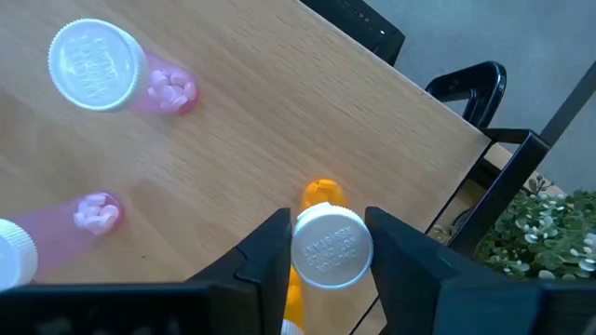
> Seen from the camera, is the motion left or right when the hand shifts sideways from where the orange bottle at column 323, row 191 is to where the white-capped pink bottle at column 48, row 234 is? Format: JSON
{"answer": "left"}
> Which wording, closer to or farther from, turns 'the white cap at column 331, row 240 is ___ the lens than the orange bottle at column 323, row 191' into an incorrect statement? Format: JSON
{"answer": "farther from"}
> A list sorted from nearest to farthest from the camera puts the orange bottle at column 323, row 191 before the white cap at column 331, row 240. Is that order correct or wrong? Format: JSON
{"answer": "wrong"}
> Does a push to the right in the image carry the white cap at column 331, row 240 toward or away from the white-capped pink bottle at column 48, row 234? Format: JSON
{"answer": "away from"}
